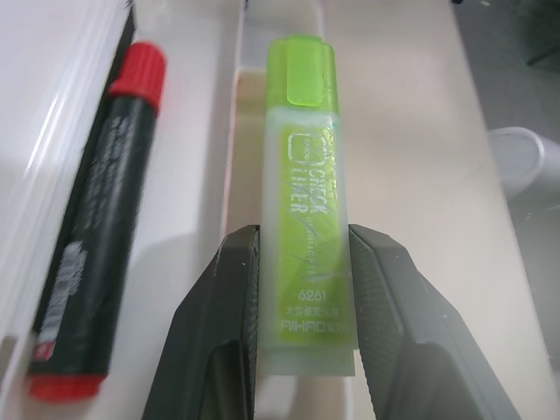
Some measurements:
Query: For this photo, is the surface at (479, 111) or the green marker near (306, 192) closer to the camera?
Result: the green marker near (306, 192)
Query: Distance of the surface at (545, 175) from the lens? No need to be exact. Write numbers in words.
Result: thirty-one centimetres
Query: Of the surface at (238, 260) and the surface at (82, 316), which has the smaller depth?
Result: the surface at (238, 260)
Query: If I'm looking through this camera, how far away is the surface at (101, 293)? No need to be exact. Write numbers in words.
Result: ten centimetres
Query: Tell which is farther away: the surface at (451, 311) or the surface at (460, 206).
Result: the surface at (460, 206)
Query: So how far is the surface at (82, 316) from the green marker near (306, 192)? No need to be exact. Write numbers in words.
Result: seven centimetres
